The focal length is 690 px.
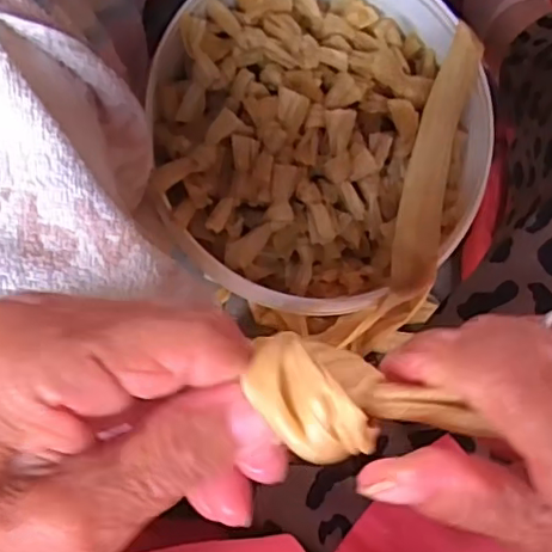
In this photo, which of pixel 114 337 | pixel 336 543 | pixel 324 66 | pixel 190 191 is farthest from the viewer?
pixel 324 66

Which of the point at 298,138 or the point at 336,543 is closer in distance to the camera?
the point at 336,543

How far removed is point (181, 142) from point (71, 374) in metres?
0.393

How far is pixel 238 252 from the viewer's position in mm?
529

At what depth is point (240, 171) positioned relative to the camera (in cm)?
52.0

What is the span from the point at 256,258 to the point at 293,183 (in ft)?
0.216

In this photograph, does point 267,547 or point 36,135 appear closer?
point 267,547

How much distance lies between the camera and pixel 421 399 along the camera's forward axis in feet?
0.566

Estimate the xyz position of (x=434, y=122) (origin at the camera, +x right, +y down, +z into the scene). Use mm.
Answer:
(119, -113, 529)

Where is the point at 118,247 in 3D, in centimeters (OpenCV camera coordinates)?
(-7.5, -1.2, 34.3)

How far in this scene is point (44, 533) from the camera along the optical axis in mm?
142

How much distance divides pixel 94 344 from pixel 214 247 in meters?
0.403

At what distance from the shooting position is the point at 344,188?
21.08 inches

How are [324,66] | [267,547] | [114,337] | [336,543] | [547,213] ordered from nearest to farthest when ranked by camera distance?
[114,337] < [267,547] < [336,543] < [547,213] < [324,66]

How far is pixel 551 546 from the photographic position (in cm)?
16.9

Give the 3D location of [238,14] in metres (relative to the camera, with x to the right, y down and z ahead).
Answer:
(-0.027, -0.198, 0.568)

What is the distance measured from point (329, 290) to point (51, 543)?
40.8 cm

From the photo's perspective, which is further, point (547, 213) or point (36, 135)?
point (547, 213)

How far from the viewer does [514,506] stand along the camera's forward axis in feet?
0.543

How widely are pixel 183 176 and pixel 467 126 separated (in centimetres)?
23.3

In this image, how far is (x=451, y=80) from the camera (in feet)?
1.723

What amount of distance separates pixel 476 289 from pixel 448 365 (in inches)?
8.44

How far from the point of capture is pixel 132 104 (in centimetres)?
41.6
